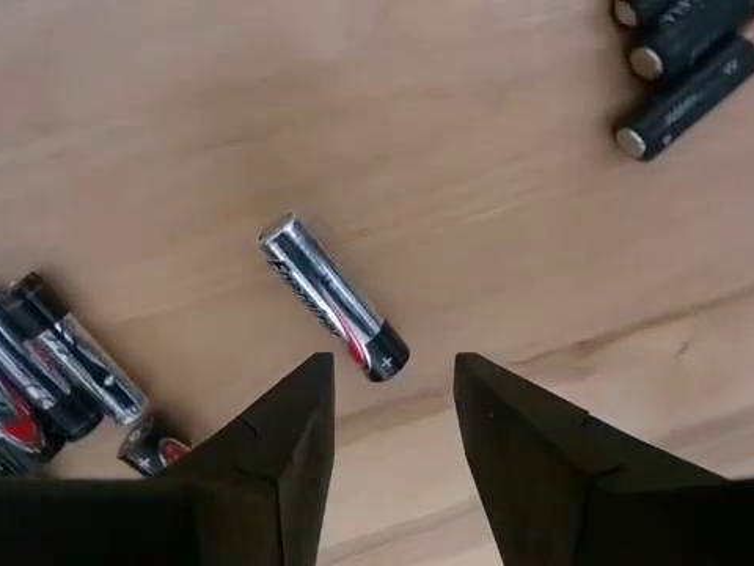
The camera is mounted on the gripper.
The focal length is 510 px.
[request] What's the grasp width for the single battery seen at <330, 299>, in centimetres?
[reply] about 1.1 cm
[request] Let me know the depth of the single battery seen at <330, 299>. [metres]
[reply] about 0.124 m
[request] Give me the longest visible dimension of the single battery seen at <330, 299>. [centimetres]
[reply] about 5.0 cm
